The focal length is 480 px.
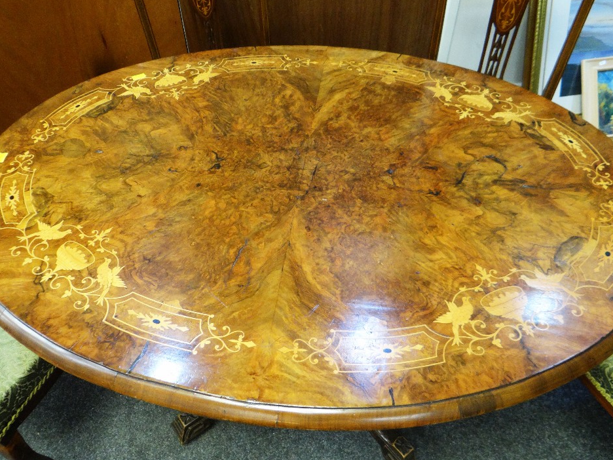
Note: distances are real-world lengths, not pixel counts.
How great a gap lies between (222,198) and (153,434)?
84 centimetres

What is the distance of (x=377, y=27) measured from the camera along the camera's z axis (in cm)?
234

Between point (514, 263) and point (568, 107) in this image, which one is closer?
point (514, 263)

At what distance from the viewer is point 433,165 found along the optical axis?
117 centimetres

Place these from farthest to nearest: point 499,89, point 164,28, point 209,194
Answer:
1. point 164,28
2. point 499,89
3. point 209,194

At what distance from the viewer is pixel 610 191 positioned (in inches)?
42.3

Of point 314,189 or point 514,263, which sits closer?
point 514,263

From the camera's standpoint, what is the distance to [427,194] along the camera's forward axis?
3.58ft

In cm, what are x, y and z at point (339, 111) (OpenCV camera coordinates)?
(9, -33, 135)

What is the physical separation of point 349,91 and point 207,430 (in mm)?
1115

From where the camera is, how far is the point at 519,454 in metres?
1.41

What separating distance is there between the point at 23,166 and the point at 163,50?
4.56 feet

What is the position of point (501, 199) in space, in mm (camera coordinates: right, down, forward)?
(436, -68, 1068)

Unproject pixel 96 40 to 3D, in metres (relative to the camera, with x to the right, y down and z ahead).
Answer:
(-0.90, -0.81, 2.05)

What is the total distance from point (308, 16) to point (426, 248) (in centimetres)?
174

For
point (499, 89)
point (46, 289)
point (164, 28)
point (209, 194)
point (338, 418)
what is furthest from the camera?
point (164, 28)

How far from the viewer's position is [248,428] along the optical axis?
148 centimetres

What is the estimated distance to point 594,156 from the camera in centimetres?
116

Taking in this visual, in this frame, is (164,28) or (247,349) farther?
(164,28)

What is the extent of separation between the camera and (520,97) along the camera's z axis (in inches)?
53.3

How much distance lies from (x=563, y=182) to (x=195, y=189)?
848 millimetres

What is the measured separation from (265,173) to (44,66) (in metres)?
1.38

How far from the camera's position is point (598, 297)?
0.87 m
